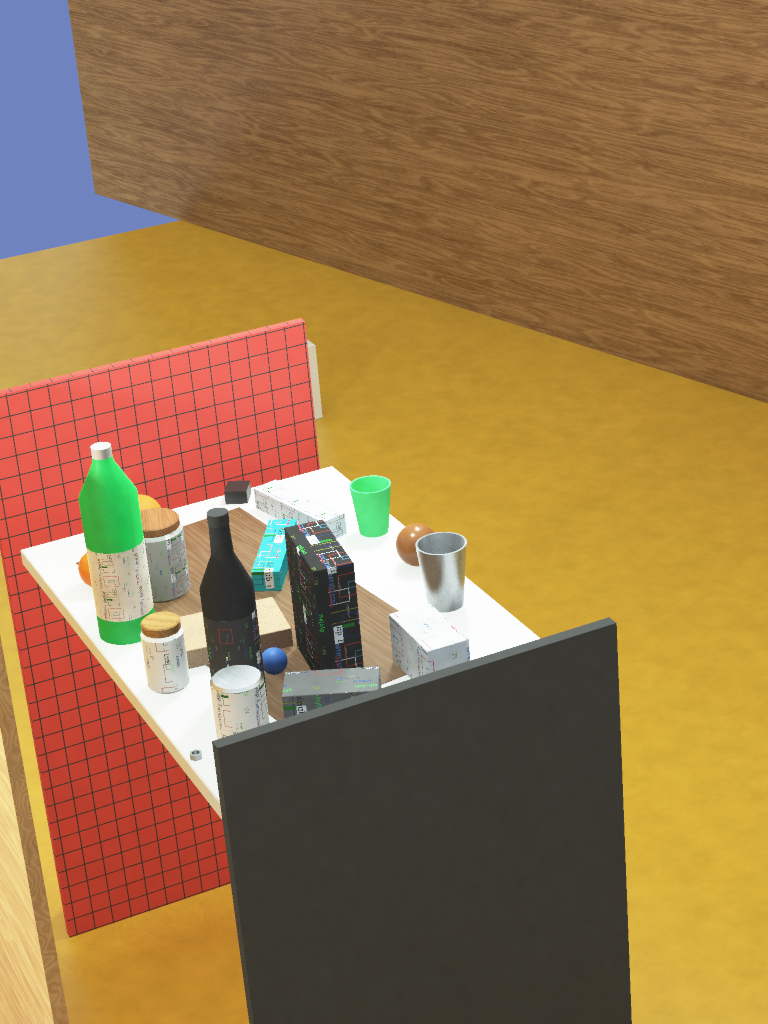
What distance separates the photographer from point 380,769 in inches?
114.85

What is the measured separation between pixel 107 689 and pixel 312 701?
101.0 cm

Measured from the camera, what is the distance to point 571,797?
3084 millimetres

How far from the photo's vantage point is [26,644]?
3.801 metres

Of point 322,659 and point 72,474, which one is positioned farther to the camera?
point 72,474

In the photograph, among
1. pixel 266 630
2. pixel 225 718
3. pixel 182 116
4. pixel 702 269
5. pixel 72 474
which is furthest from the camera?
pixel 182 116

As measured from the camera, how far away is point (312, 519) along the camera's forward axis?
3570mm

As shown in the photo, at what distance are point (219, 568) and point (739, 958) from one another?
139.8cm

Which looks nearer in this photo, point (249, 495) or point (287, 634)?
point (287, 634)

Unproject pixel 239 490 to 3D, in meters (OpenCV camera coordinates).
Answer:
(-0.247, -0.037, 3.720)

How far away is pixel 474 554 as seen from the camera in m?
5.358

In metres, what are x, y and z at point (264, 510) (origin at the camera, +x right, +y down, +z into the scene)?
(-0.202, -0.003, 3.684)

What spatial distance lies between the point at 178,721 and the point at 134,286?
4.445 meters

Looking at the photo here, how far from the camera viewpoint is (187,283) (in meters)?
7.352

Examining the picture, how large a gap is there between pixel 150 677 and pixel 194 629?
0.459ft

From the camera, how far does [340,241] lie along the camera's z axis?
287.20 inches

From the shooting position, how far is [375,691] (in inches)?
113.68
